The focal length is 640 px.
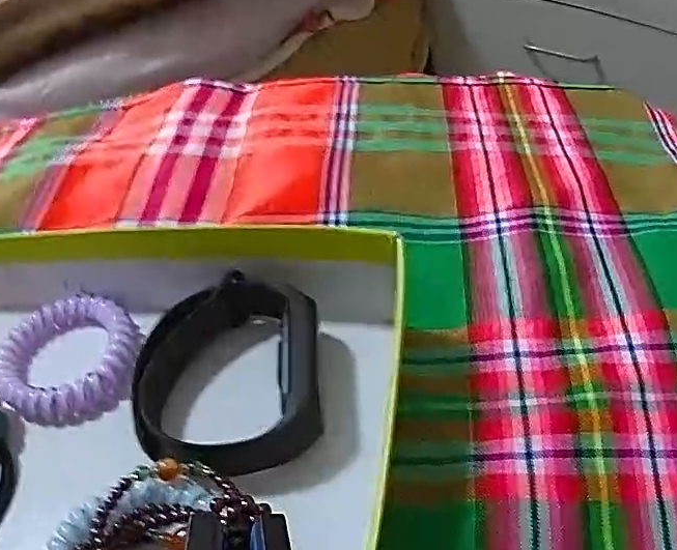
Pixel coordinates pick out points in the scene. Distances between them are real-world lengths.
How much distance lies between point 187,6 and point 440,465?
1.815ft

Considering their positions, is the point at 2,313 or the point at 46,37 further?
the point at 46,37

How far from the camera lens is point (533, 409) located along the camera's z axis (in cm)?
17.0

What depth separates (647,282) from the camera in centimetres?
20.3

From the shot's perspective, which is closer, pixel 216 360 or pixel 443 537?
pixel 443 537

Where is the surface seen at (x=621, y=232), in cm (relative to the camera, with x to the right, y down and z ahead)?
(10.8, -1.9, 22.6)

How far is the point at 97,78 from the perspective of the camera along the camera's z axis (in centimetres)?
53.5

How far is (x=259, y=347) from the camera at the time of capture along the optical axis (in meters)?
0.195

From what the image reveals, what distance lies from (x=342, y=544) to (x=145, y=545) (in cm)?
4.7

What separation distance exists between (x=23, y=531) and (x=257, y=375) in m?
0.082

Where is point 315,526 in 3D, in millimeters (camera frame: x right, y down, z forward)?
(-5, 61, 148)

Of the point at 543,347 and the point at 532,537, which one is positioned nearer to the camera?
the point at 532,537

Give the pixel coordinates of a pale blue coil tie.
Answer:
(68, 540)

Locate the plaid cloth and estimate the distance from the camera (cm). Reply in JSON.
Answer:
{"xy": [597, 353], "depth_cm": 18.2}

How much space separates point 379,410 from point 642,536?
0.080m

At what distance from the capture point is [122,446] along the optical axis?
0.170 metres

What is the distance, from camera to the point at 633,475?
0.497 ft

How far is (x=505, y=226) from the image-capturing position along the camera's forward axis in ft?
0.764

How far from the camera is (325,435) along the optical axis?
0.553 ft
